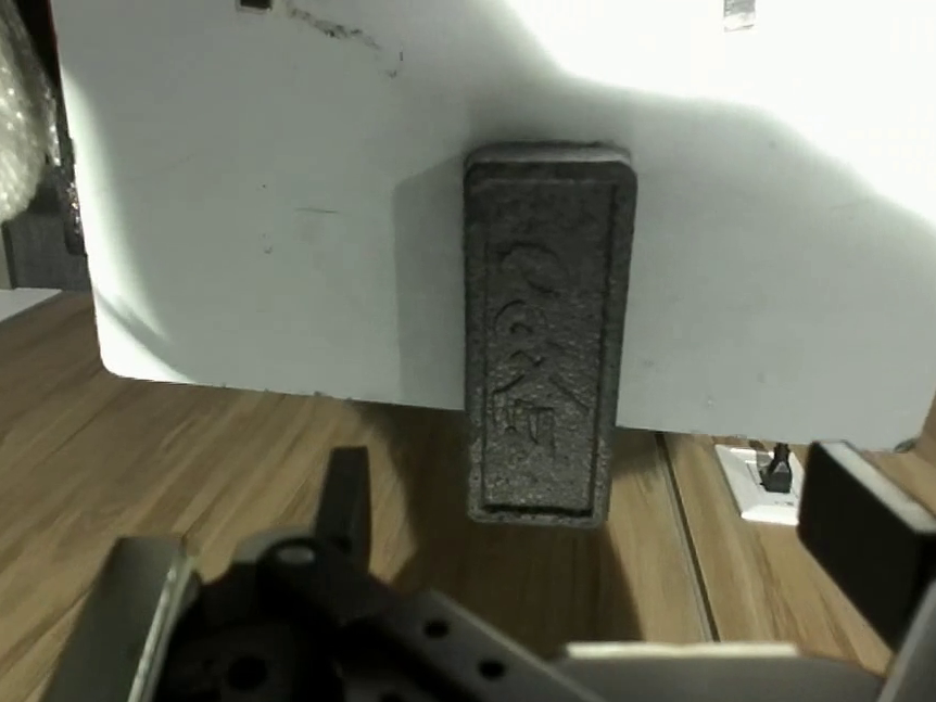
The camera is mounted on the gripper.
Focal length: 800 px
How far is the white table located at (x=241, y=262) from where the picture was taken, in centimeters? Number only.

28.2

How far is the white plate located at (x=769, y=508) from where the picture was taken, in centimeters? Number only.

77.0

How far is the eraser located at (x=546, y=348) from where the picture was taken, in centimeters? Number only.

24.8

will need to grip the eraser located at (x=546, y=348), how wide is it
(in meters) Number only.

0.048

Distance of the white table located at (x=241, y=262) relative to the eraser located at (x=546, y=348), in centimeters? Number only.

11.4

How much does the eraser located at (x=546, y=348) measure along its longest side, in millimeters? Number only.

123

